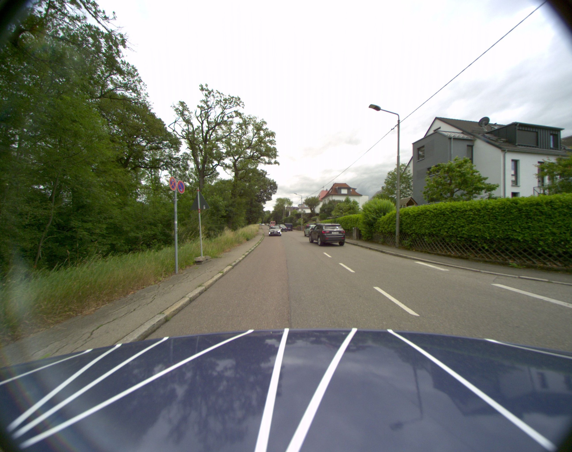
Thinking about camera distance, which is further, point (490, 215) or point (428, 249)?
point (428, 249)

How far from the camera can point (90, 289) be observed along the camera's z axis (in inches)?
144

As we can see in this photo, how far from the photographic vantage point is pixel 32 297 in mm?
3191

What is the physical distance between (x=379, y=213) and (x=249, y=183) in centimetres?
2045

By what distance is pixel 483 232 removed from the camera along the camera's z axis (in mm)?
7520

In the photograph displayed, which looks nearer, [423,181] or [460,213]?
[460,213]

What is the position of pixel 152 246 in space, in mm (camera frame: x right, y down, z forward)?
(-11444, 1578, 17098)

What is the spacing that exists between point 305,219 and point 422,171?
1531 inches

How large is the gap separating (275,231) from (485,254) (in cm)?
2175

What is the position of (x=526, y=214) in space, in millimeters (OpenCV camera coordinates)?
(7935, -464, 6660)

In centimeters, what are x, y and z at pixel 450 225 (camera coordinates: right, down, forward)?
(696, -11, 855)

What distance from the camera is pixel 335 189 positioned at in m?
57.3

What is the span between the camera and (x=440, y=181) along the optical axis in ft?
37.5

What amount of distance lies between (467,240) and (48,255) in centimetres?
2036

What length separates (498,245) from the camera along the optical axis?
7266 mm

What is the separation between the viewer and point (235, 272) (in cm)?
733

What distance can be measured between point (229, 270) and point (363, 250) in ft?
27.7

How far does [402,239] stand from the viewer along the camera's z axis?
38.4 ft

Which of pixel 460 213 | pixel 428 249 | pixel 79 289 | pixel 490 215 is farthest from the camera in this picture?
pixel 428 249

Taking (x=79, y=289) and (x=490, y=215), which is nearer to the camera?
(x=79, y=289)

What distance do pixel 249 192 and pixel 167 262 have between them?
25952 mm

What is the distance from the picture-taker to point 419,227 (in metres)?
10.2

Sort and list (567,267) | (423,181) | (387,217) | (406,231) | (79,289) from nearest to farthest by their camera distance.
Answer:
(79,289) < (567,267) < (406,231) < (387,217) < (423,181)
